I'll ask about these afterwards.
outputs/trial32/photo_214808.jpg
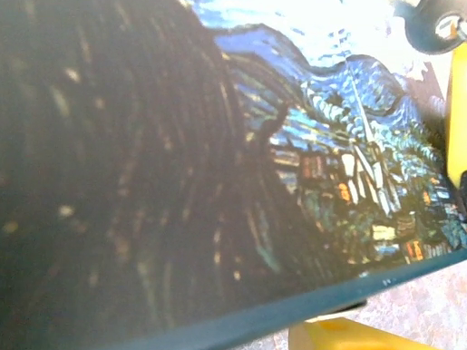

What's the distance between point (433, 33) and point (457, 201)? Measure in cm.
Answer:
3.9
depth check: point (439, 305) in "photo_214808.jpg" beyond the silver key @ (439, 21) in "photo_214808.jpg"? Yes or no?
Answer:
Yes
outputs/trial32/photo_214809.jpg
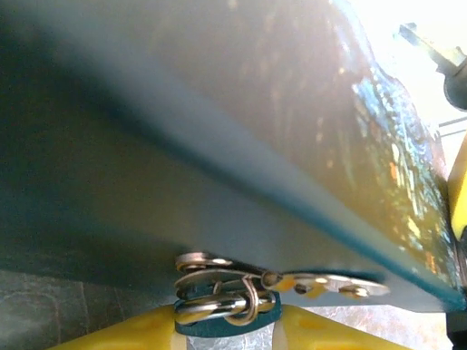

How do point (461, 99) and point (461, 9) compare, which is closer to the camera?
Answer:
point (461, 99)
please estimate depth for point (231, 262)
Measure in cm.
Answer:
7.3
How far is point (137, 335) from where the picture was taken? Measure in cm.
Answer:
7.2
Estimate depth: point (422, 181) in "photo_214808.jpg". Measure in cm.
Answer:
7.8
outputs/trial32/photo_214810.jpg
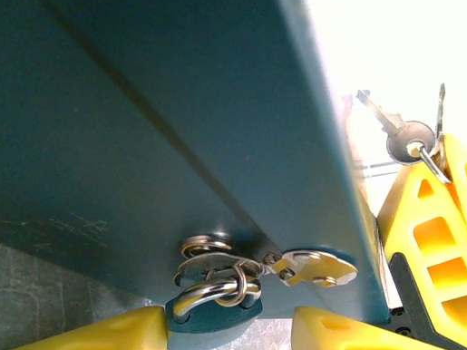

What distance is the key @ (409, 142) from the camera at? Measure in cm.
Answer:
11.5
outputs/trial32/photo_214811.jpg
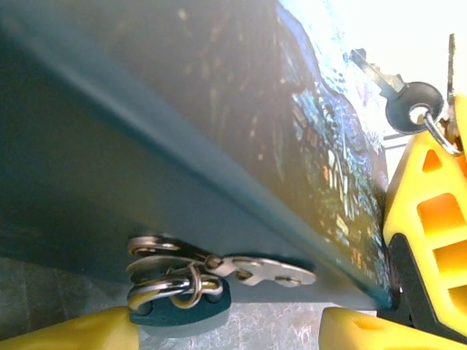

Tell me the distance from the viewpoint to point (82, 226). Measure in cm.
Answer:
6.3
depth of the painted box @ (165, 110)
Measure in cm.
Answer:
4.0
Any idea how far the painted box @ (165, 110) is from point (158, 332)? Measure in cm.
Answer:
6.4
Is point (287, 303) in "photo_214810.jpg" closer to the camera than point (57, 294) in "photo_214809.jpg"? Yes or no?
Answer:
No
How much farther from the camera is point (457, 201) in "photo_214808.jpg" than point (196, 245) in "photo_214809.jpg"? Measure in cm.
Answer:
2.0
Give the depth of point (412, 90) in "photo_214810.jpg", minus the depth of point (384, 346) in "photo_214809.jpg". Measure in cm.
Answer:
49.0
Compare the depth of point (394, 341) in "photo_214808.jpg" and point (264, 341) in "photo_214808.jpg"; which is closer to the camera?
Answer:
point (394, 341) in "photo_214808.jpg"
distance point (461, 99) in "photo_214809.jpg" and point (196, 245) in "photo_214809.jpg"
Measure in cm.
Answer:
7.6
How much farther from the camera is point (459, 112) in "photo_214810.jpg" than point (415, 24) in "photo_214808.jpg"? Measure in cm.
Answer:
51.2
